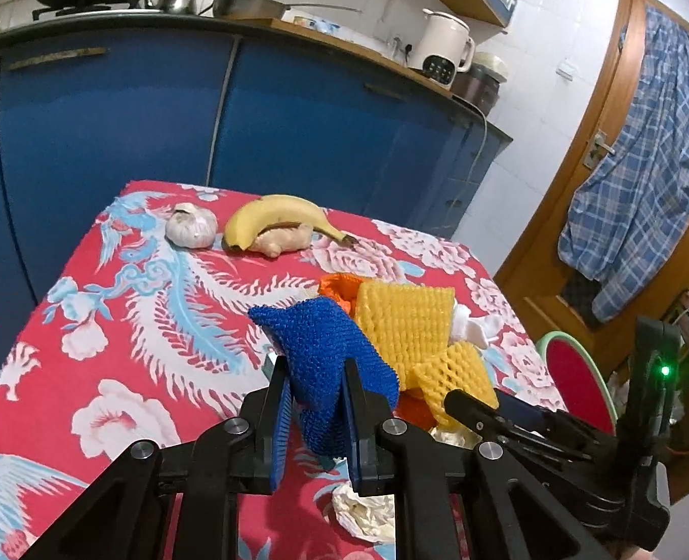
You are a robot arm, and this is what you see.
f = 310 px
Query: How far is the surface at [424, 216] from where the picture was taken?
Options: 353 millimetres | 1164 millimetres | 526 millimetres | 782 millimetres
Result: 1164 millimetres
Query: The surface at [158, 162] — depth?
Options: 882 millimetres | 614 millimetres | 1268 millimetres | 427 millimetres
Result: 427 millimetres
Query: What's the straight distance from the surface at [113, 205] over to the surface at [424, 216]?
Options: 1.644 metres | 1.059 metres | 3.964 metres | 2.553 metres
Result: 1.059 metres
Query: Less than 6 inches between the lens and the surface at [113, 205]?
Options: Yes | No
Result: No
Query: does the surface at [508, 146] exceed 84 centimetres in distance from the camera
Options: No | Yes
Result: Yes
